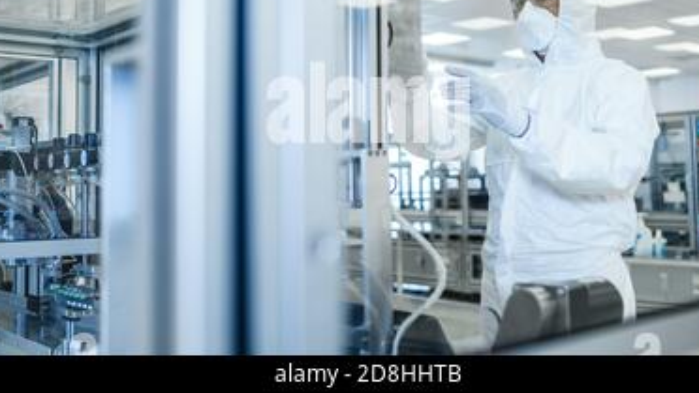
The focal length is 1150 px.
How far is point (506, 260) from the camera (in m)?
3.236
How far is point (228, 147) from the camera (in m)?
1.848
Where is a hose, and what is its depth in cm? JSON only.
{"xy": [434, 292], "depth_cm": 247.9}
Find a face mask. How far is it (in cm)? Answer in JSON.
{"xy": [536, 29], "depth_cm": 333.0}
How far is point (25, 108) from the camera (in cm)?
441.0
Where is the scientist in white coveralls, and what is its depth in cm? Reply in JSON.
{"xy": [557, 143], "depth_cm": 295.5}
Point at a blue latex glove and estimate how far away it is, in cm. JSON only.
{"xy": [485, 102], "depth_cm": 301.6}
